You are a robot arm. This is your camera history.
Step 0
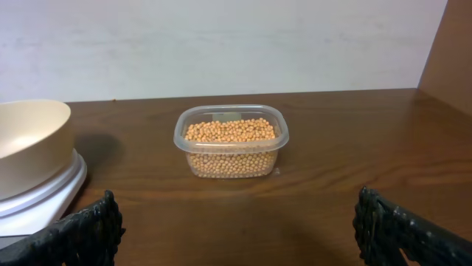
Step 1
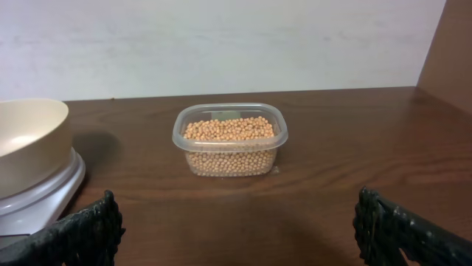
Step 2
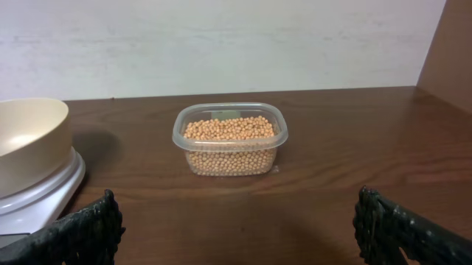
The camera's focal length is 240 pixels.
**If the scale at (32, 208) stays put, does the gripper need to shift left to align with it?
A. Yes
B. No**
A.

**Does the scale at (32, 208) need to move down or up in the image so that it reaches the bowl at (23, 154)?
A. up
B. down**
A.

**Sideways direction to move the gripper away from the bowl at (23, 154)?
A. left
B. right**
B.

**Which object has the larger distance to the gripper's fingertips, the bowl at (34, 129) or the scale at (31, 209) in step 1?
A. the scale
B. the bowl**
B.

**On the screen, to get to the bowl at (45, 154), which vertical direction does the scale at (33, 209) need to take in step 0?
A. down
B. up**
B.

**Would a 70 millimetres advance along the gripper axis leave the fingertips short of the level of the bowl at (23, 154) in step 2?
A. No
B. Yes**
B.

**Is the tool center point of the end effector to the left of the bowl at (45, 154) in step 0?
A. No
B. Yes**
A.

